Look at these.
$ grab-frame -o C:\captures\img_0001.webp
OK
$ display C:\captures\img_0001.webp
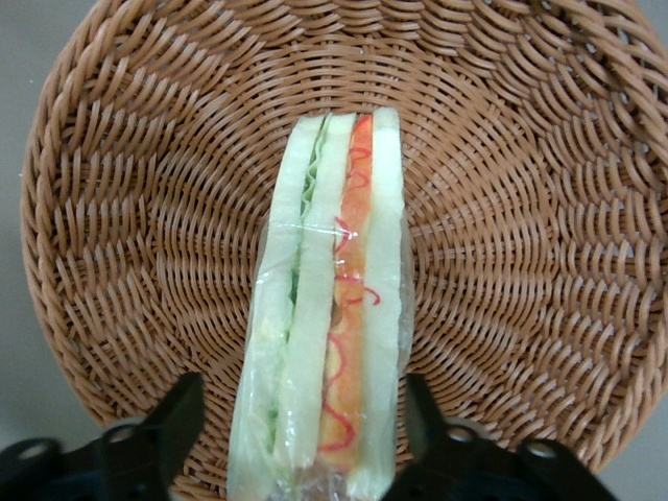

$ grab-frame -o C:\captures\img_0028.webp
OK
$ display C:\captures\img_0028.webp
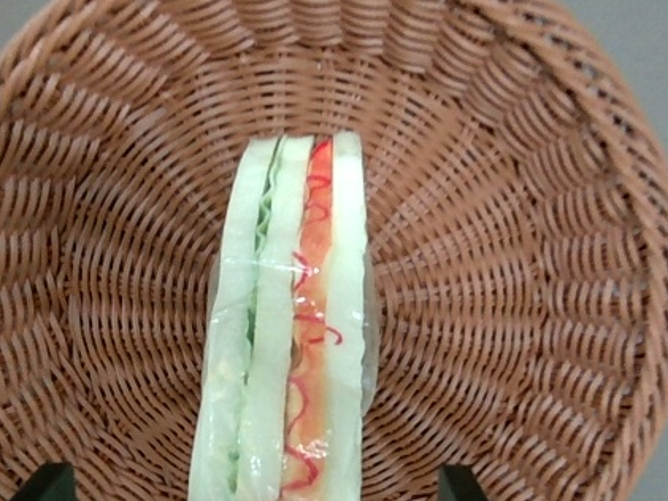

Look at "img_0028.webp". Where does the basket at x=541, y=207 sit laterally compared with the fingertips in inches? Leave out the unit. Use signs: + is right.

+4.4

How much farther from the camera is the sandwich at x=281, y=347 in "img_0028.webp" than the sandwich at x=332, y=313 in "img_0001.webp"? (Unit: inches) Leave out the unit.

2.4

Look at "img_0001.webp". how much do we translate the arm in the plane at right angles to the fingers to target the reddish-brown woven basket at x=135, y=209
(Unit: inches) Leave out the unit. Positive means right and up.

-3.8, +2.7

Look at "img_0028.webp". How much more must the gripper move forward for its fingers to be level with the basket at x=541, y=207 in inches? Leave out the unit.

4.3

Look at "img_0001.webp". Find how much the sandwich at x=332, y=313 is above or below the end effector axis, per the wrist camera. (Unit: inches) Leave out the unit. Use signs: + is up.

+1.5

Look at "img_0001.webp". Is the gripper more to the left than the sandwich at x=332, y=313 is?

Yes.

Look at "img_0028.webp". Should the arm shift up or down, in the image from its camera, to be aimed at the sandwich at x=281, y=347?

up

